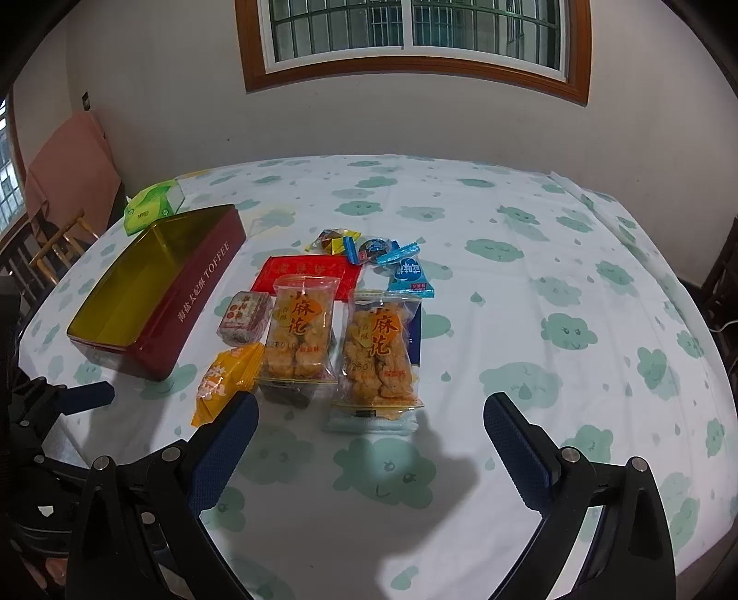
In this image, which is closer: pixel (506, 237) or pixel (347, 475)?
pixel (347, 475)

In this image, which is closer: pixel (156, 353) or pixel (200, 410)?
pixel (200, 410)

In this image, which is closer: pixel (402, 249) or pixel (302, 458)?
pixel (302, 458)

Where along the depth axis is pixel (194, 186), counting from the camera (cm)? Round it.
57 cm

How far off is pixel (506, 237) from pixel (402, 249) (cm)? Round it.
16 cm

